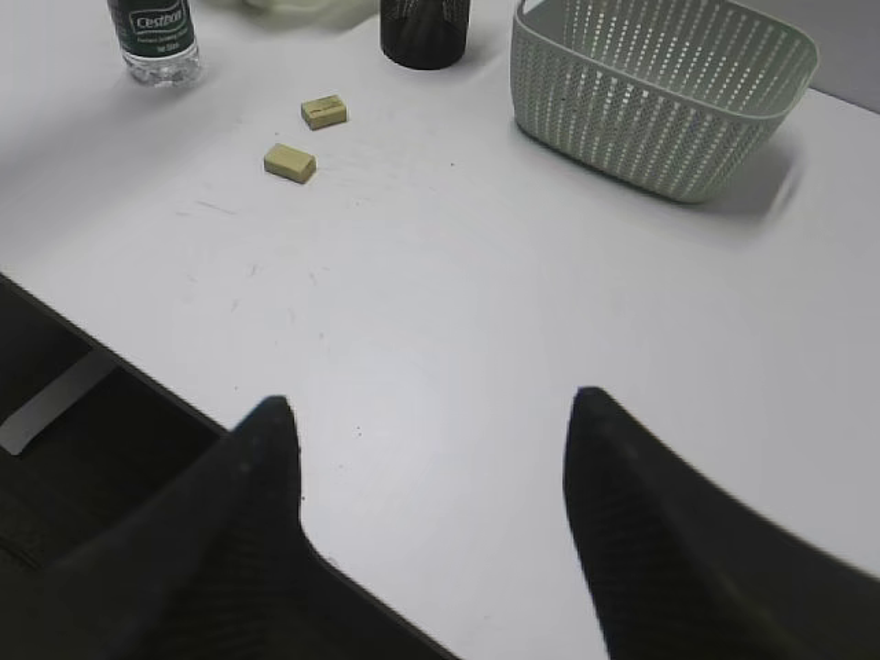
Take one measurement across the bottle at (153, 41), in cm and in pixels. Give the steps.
Physical size ≈ 5.5 cm
Edge pixels: (121, 48), (192, 33)
Size in the image = √((192 - 121)² + (48 - 33)²) = 73 px
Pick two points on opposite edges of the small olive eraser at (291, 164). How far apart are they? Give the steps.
Physical size ≈ 3.7 cm
Edge pixels: (265, 154), (313, 172)
Size in the image = √((313 - 265)² + (172 - 154)²) = 51 px
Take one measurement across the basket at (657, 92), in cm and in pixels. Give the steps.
Physical size ≈ 20.2 cm
Edge pixels: (513, 101), (796, 101)
Size in the image = 796 - 513 = 283 px
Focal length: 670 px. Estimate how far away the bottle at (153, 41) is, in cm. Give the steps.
Distance = focal length × physical size / size in the image = 670 × 5.5 / 73 = 50.5 cm
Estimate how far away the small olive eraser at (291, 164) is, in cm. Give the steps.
Distance = focal length × physical size / size in the image = 670 × 3.7 / 51 = 48.6 cm
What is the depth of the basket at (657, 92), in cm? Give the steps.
Distance = focal length × physical size / size in the image = 670 × 20.2 / 283 = 47.8 cm
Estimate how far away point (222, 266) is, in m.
0.444
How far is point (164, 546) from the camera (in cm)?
7.4
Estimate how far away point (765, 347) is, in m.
0.433
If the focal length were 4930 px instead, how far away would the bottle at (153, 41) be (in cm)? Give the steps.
Distance = focal length × physical size / size in the image = 4930 × 5.5 / 73 = 371.4 cm
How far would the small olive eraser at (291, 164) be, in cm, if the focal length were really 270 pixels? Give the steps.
Distance = focal length × physical size / size in the image = 270 × 3.7 / 51 = 19.6 cm
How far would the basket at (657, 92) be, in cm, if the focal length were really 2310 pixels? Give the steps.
Distance = focal length × physical size / size in the image = 2310 × 20.2 / 283 = 164.9 cm
